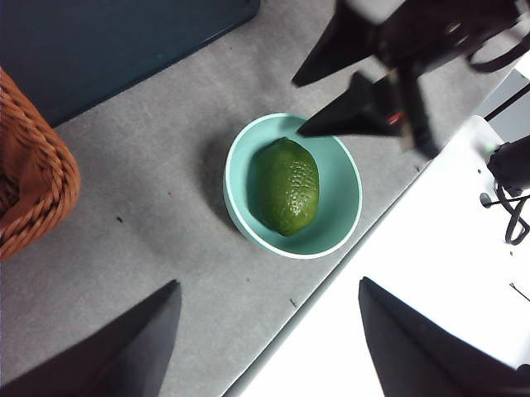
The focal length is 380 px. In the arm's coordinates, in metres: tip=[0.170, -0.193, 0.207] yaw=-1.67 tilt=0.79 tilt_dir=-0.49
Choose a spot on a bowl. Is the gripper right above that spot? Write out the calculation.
Bowl: pixel (328, 231)
Spot straight below the gripper: (184, 320)
Offset right in the image ≈ 0.110 m
Offset up in the image ≈ 0.070 m
Image right, in the arm's axes = (cos(yaw), sin(yaw)) = (cos(-1.67), sin(-1.67)) = (-0.099, -0.995)
Image up, in the arm's axes = (-sin(yaw), cos(yaw)) = (0.995, -0.099)
Move = offset right × image right + offset up × image up = 0.110 × (-0.099, -0.995) + 0.070 × (0.995, -0.099) = (0.059, -0.116) m
Goal = tip + move = (0.170, -0.193) + (0.059, -0.116) = (0.229, -0.309) m
Distance to move = √(0.059² + (-0.116)²) = 0.130 m
Lined up (within 0.02 m)? 0.130 ≥ 0.02, so no
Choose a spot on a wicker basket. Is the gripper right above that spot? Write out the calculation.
Wicker basket: pixel (39, 171)
Spot straight below the gripper: (184, 320)
Offset right in the image ≈ -0.103 m
Offset up in the image ≈ 0.082 m
Image right, in the arm's axes = (cos(yaw), sin(yaw)) = (cos(-1.67), sin(-1.67)) = (-0.099, -0.995)
Image up, in the arm's axes = (-sin(yaw), cos(yaw)) = (0.995, -0.099)
Move = offset right × image right + offset up × image up = -0.103 × (-0.099, -0.995) + 0.082 × (0.995, -0.099) = (0.092, 0.094) m
Goal = tip + move = (0.170, -0.193) + (0.092, 0.094) = (0.262, -0.099) m
Distance to move = √(0.092² + 0.094²) = 0.132 m
Lined up (within 0.02 m)? 0.132 ≥ 0.02, so no
